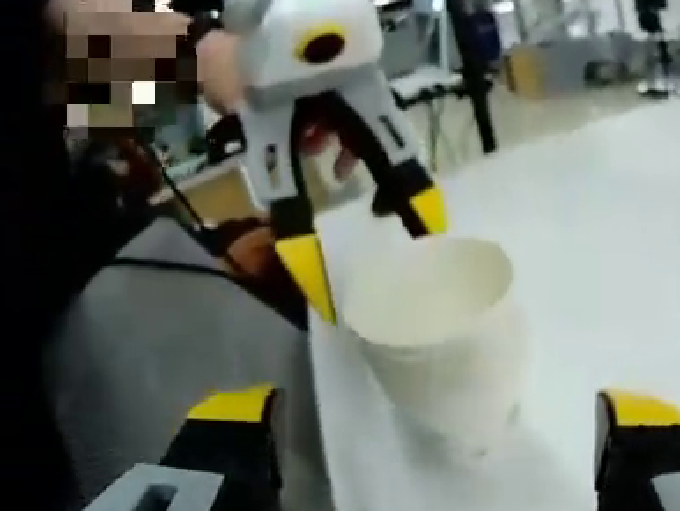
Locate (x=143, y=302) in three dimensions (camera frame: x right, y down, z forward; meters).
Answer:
(-0.142, 0.034, 0.239)

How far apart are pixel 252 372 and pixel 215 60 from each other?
0.219m

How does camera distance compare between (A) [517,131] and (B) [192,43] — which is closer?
(B) [192,43]

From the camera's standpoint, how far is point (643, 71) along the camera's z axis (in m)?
3.307

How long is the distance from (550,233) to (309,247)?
0.878ft

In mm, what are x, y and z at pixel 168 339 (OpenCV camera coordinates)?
(-121, 57, 235)

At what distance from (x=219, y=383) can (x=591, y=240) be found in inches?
13.34

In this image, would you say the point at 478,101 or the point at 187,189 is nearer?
the point at 478,101

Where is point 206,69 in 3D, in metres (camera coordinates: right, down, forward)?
(-0.097, -0.120, 0.220)

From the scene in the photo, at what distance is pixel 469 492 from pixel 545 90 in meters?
5.431

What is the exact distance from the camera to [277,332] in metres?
0.329

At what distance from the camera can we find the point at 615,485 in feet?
0.181

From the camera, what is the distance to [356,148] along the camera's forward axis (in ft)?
0.728

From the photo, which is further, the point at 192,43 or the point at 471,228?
the point at 471,228

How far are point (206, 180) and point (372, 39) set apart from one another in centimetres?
178.7

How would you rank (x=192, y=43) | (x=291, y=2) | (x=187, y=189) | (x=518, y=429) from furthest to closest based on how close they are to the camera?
(x=187, y=189) → (x=192, y=43) → (x=518, y=429) → (x=291, y=2)

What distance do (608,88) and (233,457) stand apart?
5.753 m

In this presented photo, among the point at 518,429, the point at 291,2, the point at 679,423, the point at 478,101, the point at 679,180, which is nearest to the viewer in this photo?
the point at 679,423

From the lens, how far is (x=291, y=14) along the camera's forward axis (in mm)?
145

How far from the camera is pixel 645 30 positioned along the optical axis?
2632 mm

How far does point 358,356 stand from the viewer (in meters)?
0.292

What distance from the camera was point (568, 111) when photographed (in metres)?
3.414

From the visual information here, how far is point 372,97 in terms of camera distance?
0.205 metres
